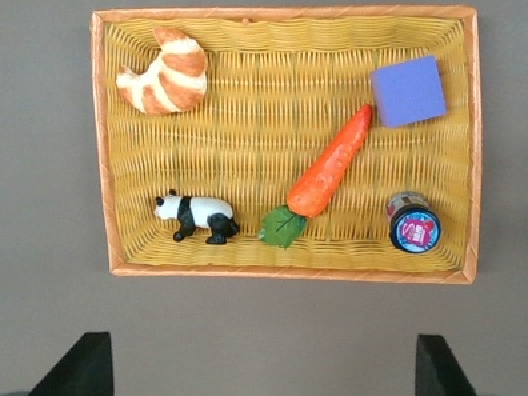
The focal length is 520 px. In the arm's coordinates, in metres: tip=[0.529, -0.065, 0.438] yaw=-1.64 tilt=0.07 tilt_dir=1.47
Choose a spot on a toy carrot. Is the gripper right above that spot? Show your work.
Toy carrot: pixel (308, 198)
Spot straight below the gripper: (313, 195)
Error right in the picture ≈ -0.006 m
Error up in the picture ≈ -0.002 m
Picture right, in the arm's axes = (cos(yaw), sin(yaw)) = (cos(-1.64), sin(-1.64)) = (-0.069, -0.998)
Picture up, in the arm's axes = (-sin(yaw), cos(yaw)) = (0.998, -0.069)
Move = error right * picture right + error up * picture up = -0.006 * (-0.069, -0.998) + (-0.002) * (0.998, -0.069) = (-0.002, 0.006) m
Target = tip + move = (0.529, -0.065) + (-0.002, 0.006) = (0.527, -0.059) m
Length of the move = sqrt((-0.002)^2 + 0.006^2) = 0.006 m
Lined up (within 0.02 m)? 0.006 < 0.02, so yes
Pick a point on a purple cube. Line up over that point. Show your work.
Purple cube: pixel (408, 90)
Spot straight below the gripper: (313, 195)
Error right in the picture ≈ 0.098 m
Error up in the picture ≈ 0.109 m
Picture right, in the arm's axes = (cos(yaw), sin(yaw)) = (cos(-1.64), sin(-1.64)) = (-0.069, -0.998)
Picture up, in the arm's axes = (-sin(yaw), cos(yaw)) = (0.998, -0.069)
Move = error right * picture right + error up * picture up = 0.098 * (-0.069, -0.998) + 0.109 * (0.998, -0.069) = (0.102, -0.105) m
Target = tip + move = (0.529, -0.065) + (0.102, -0.105) = (0.631, -0.170) m
Length of the move = sqrt(0.102^2 + (-0.105)^2) = 0.146 m
Lined up before the move (within 0.02 m)? 0.146 >= 0.02, so no
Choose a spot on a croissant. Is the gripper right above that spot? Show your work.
Croissant: pixel (172, 87)
Spot straight below the gripper: (313, 195)
Error right in the picture ≈ -0.148 m
Error up in the picture ≈ 0.119 m
Picture right, in the arm's axes = (cos(yaw), sin(yaw)) = (cos(-1.64), sin(-1.64)) = (-0.069, -0.998)
Picture up, in the arm's axes = (-sin(yaw), cos(yaw)) = (0.998, -0.069)
Move = error right * picture right + error up * picture up = -0.148 * (-0.069, -0.998) + 0.119 * (0.998, -0.069) = (0.129, 0.139) m
Target = tip + move = (0.529, -0.065) + (0.129, 0.139) = (0.658, 0.074) m
Length of the move = sqrt(0.129^2 + 0.139^2) = 0.190 m
Lined up (within 0.02 m)? 0.190 >= 0.02, so no
